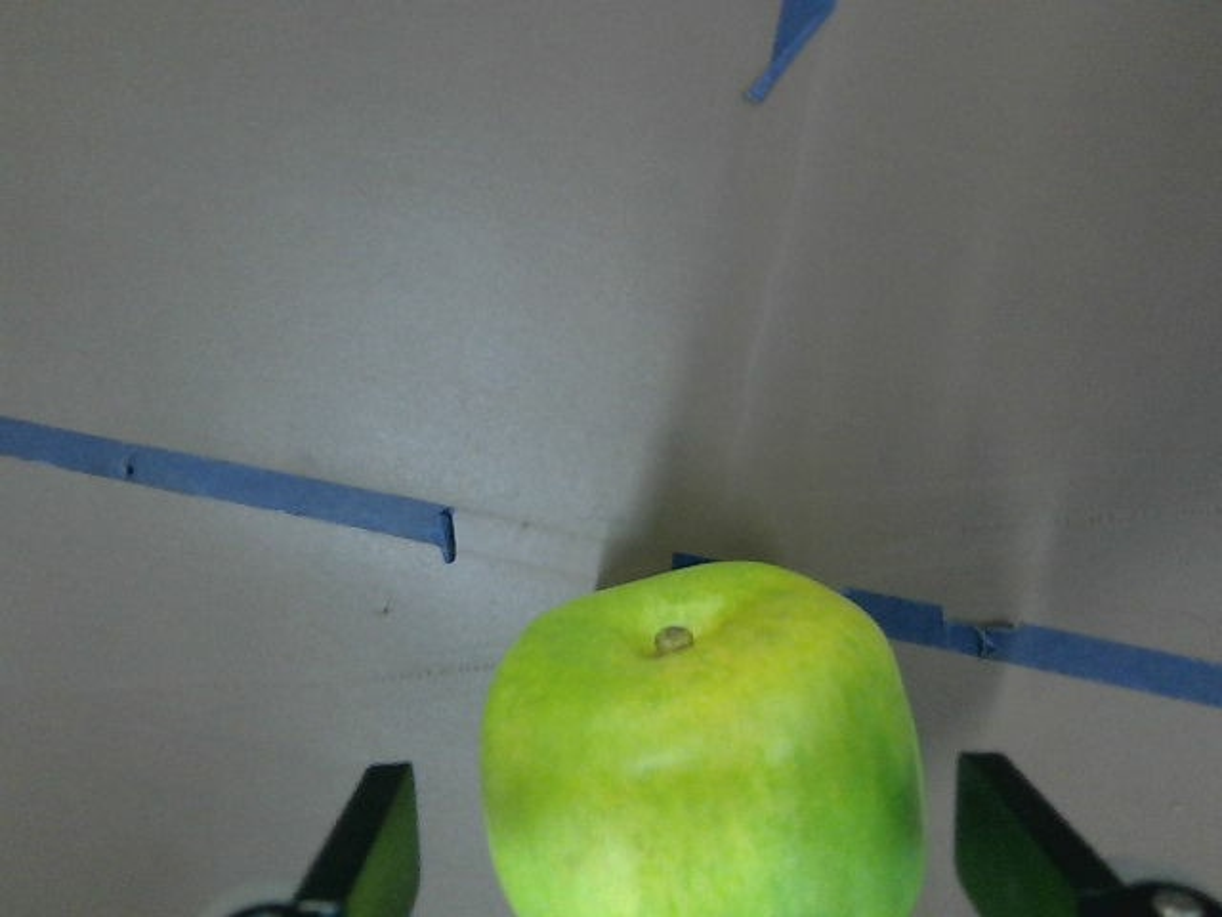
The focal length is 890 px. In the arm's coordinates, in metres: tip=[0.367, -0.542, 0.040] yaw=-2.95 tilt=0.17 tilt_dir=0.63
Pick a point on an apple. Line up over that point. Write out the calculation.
Apple: pixel (703, 744)
Where the gripper would land: (680, 778)
Offset right in the image ≈ 0.006 m
Offset up in the image ≈ 0.019 m
Image right, in the arm's axes = (cos(yaw), sin(yaw)) = (cos(-2.95), sin(-2.95)) = (-0.982, -0.190)
Image up, in the arm's axes = (-sin(yaw), cos(yaw)) = (0.190, -0.982)
Move = offset right × image right + offset up × image up = 0.006 × (-0.982, -0.190) + 0.019 × (0.190, -0.982) = (-0.002, -0.020) m
Goal = tip + move = (0.367, -0.542) + (-0.002, -0.020) = (0.365, -0.562) m
Distance to move = √((-0.002)² + (-0.020)²) = 0.02010 m
Lined up to begin with (within 0.02 m)? 0.02010 ≥ 0.02, so no
